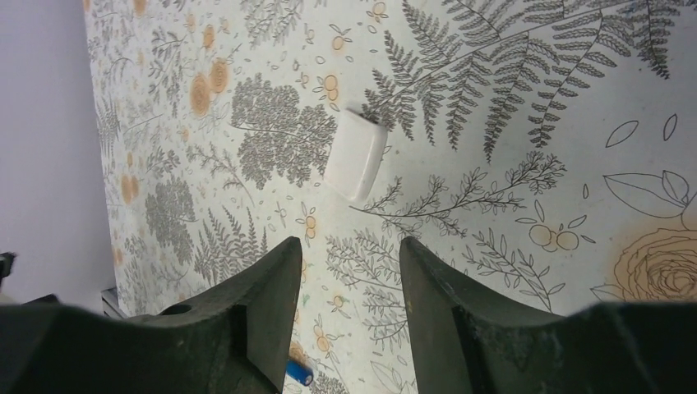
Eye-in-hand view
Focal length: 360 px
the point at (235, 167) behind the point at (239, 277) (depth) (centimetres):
21.4
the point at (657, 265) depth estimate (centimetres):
12.9
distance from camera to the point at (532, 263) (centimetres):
15.8
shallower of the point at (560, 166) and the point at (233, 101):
point at (560, 166)
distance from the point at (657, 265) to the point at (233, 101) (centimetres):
29.7
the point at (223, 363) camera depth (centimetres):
6.1
